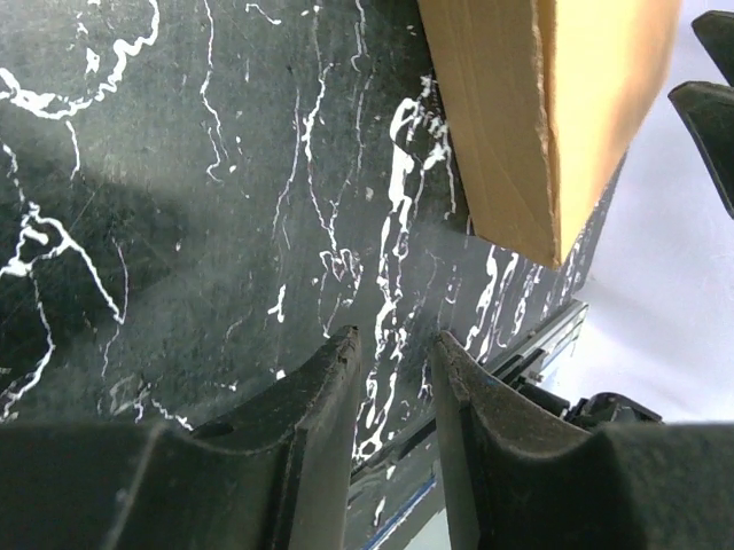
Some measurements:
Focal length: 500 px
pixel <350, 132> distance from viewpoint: 19.7cm.
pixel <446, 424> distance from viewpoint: 9.9cm.
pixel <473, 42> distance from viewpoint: 19.4cm.
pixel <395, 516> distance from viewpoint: 39.6cm.
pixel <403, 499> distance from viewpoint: 39.8cm.
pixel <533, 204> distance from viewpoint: 24.9cm.
